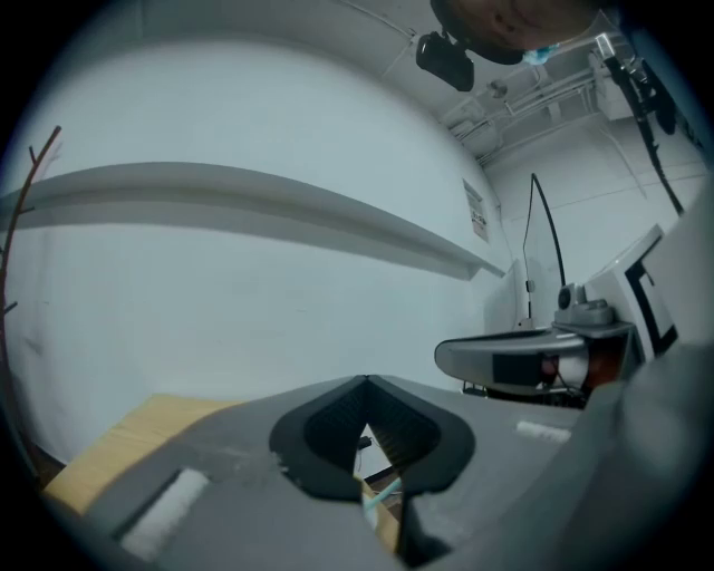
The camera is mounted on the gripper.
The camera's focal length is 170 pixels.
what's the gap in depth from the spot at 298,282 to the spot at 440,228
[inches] 10.3 inches
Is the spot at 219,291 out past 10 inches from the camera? yes
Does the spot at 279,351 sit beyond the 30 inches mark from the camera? no
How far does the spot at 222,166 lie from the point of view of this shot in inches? 14.0 inches
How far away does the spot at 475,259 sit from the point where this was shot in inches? 45.7 inches
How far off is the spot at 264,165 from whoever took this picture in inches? 16.5 inches
